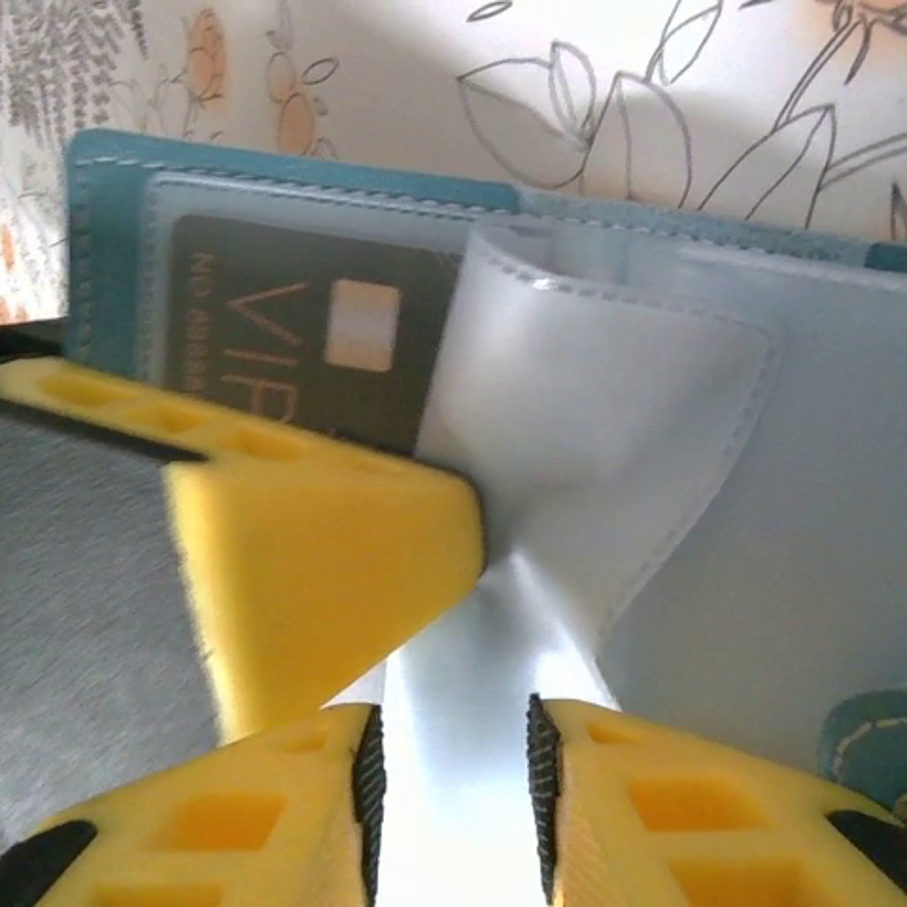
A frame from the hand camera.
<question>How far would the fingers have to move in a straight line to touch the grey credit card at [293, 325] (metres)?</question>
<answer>0.06 m</answer>
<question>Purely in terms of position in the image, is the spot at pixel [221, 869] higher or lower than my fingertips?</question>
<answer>lower</answer>
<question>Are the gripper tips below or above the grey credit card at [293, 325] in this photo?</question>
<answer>below</answer>
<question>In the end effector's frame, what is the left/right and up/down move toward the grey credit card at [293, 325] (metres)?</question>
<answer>left by 0.02 m; up by 0.05 m</answer>
